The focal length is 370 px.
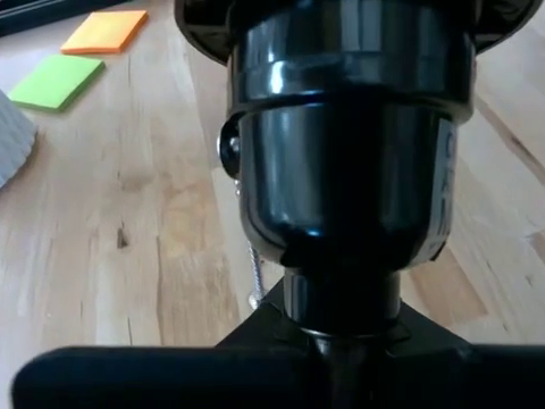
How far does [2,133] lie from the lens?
30.0 cm

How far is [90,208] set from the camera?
285 mm

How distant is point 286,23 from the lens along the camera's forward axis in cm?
6.1

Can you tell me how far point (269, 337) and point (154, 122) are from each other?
1.001 feet

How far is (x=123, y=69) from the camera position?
0.390m

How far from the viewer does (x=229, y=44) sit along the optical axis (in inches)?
2.90

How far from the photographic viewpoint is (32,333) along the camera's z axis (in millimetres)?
232

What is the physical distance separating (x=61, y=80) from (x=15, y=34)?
6.41 inches

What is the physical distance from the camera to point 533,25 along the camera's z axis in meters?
0.324

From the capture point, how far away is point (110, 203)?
0.284 meters

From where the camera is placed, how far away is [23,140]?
12.50 inches

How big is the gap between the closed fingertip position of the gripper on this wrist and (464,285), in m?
0.135

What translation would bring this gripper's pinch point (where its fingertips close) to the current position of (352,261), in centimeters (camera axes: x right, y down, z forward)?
(-0.2, -1.0, -4.7)

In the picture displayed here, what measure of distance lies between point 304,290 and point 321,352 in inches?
0.43

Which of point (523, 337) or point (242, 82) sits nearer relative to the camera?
point (242, 82)

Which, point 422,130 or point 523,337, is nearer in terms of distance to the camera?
point 422,130

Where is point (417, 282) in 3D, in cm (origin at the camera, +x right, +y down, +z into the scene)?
(8.4, 4.5, 20.8)

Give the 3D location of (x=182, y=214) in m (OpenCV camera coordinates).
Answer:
(-0.064, 0.007, 0.267)

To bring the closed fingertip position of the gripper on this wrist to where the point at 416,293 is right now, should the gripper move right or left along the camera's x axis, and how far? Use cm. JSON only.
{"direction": "right", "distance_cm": 6.6}

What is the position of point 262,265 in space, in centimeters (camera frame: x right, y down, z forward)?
(-0.6, 3.8, 23.2)

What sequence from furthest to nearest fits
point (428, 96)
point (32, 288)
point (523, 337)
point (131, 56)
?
point (131, 56), point (32, 288), point (523, 337), point (428, 96)

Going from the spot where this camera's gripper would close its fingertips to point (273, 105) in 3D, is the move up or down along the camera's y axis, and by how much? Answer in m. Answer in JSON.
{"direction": "up", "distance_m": 0.037}

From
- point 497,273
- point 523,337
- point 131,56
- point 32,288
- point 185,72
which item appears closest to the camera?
point 523,337

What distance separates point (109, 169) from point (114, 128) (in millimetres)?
50

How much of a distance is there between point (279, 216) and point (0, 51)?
0.541m

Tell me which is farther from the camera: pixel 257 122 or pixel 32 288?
pixel 32 288

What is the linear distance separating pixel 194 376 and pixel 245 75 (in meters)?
0.050
